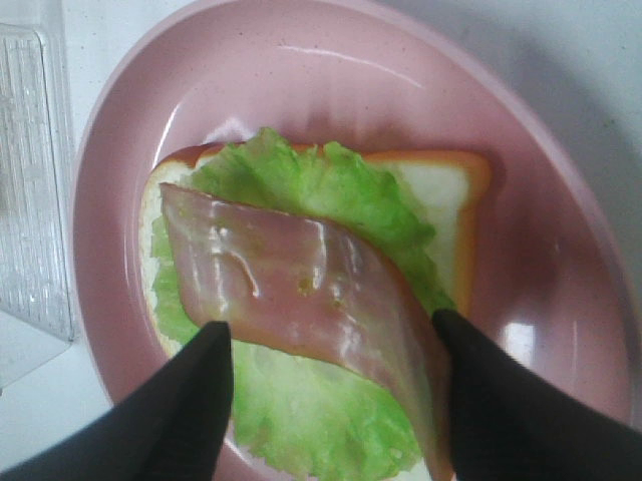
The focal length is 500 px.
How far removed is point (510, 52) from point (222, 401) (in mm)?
118

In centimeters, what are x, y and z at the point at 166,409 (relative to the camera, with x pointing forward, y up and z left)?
(8.0, -3.0, 2.5)

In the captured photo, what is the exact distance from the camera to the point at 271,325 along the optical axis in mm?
127

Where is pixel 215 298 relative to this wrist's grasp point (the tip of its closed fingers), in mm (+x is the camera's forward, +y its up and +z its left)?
(15, 11, 29)

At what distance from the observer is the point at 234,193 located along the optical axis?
0.534 feet

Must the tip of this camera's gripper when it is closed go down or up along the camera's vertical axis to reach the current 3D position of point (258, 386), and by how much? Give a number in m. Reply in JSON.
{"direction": "down", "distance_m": 0.026}

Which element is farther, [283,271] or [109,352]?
[109,352]

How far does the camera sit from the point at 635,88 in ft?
0.423

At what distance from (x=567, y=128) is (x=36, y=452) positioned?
0.386 m

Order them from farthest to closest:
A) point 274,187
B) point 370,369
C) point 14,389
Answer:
point 14,389 > point 274,187 > point 370,369

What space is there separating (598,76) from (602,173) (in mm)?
26

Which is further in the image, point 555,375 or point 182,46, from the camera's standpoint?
point 182,46

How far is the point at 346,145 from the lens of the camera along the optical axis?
0.166 metres

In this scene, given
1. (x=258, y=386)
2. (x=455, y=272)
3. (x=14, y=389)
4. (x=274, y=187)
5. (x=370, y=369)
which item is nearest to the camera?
(x=370, y=369)

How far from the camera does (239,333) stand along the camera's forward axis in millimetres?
133

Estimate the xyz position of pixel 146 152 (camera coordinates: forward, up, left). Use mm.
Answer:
(203, 28, 70)

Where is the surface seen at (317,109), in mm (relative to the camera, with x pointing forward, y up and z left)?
(170, 38, 1)

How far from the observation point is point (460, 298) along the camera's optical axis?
137 millimetres

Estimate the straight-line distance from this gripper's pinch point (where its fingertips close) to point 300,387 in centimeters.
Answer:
5.1

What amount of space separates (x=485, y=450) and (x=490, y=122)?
0.083m

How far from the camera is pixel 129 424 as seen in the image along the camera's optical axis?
0.250 ft

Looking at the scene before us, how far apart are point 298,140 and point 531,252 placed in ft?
0.276

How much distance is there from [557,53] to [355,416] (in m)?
0.119

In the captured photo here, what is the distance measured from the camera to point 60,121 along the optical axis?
0.253 metres

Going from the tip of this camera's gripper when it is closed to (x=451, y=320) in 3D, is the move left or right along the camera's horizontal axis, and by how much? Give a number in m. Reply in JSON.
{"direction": "right", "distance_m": 0.029}

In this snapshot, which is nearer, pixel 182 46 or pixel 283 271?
pixel 283 271

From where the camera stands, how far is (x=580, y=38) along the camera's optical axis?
0.132 m
